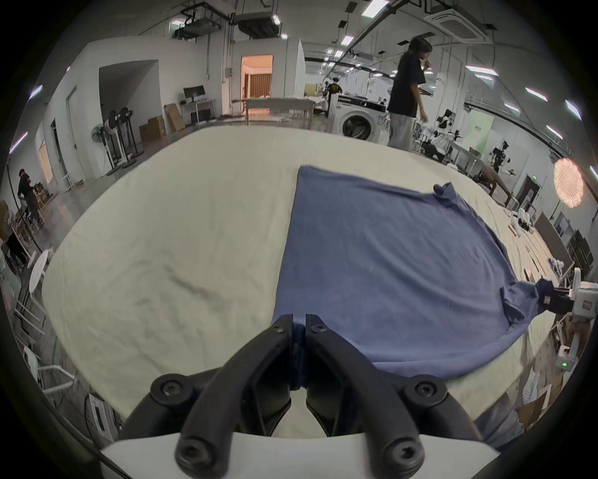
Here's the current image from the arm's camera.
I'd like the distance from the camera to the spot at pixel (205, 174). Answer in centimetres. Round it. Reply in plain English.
The spot at pixel (205, 174) appears at a camera distance of 40 cm.
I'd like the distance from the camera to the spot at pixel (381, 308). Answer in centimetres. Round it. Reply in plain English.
The spot at pixel (381, 308) appears at a camera distance of 21 cm.
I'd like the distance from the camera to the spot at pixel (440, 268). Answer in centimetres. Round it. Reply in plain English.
The spot at pixel (440, 268) appears at a camera distance of 26 cm.
